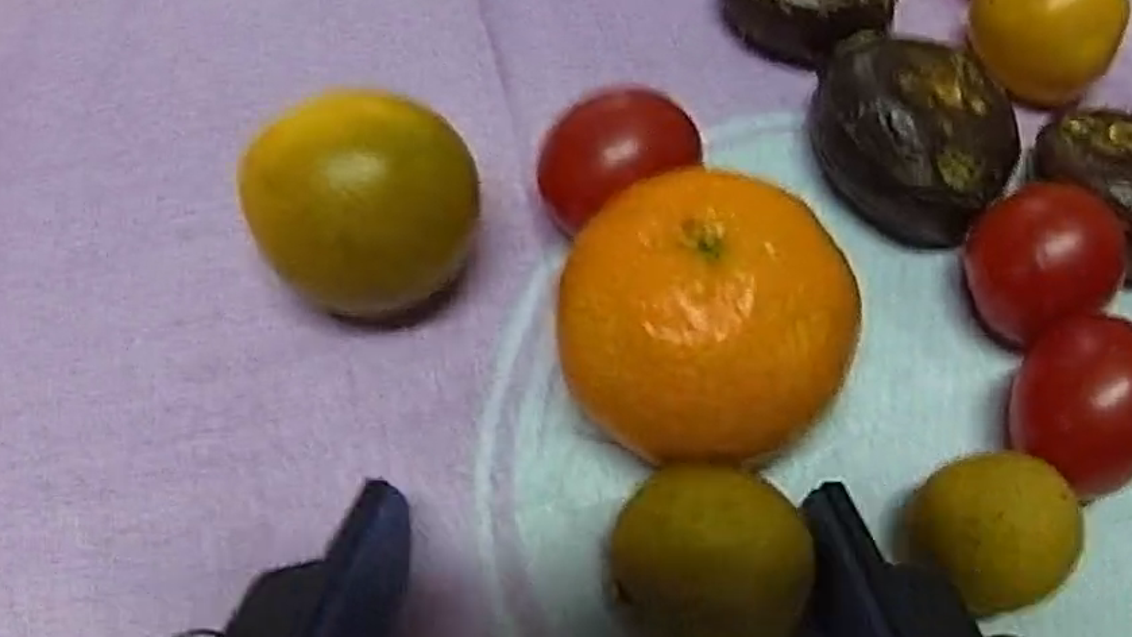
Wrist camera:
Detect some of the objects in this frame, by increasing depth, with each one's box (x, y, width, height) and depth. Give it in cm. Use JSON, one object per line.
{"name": "yellow round fruit", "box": [908, 451, 175, 167], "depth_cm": 10.4}
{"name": "yellow round fruit", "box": [237, 90, 243, 231], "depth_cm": 12.5}
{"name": "red cherry tomato", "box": [962, 182, 165, 166], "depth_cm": 12.9}
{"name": "red cherry tomato", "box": [537, 88, 166, 147], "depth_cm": 14.2}

